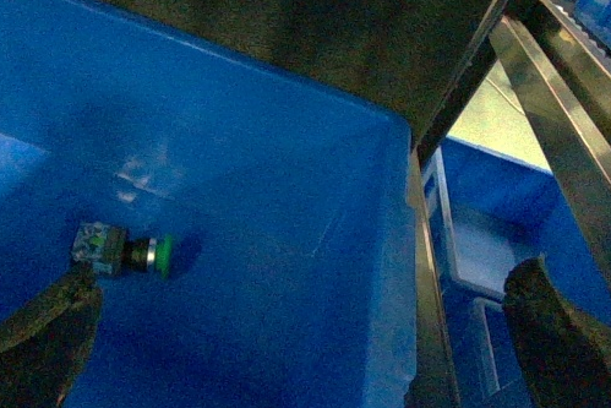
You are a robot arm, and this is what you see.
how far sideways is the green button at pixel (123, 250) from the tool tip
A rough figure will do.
Left 121mm.
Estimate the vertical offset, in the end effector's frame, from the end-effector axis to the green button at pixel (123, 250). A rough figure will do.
Down 184mm.
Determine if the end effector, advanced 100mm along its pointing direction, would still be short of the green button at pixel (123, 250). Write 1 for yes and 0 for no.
1
